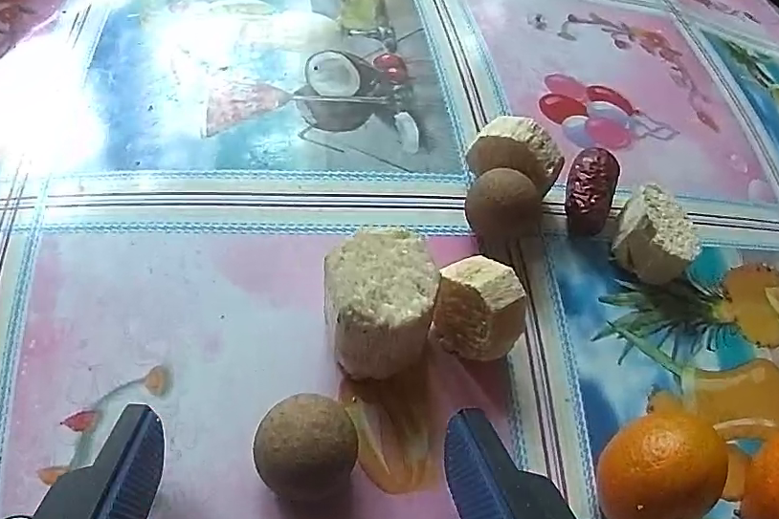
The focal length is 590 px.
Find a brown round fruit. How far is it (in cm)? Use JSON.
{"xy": [307, 447], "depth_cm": 11.8}
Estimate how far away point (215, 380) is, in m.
0.143
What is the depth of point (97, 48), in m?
0.203
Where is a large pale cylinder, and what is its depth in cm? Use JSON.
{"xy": [379, 302], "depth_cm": 12.7}
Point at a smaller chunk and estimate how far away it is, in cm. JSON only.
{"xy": [479, 309], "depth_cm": 13.3}
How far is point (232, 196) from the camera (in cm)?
17.0
